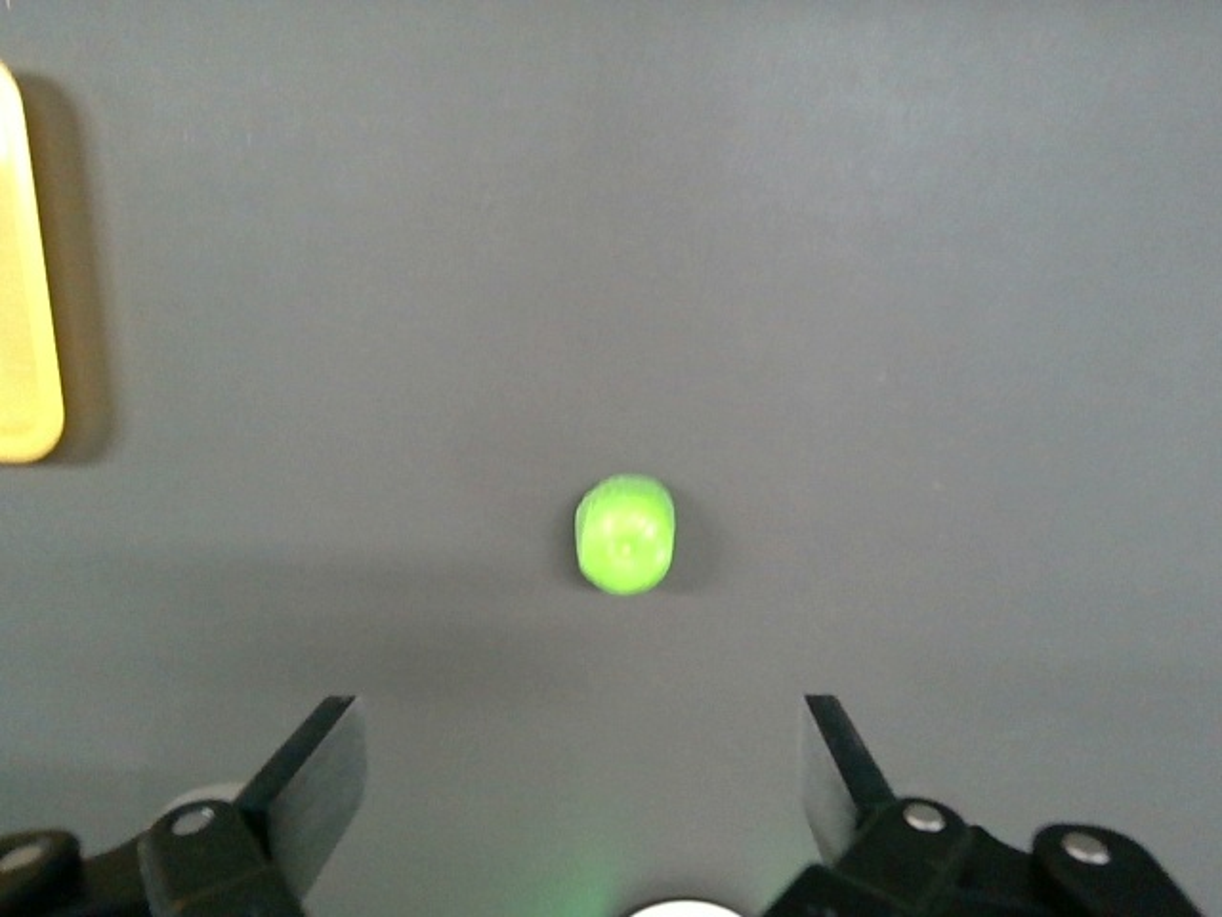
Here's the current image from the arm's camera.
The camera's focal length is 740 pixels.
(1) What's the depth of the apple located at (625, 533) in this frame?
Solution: approximately 47.5 cm
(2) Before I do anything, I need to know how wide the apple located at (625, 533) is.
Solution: approximately 6.5 cm
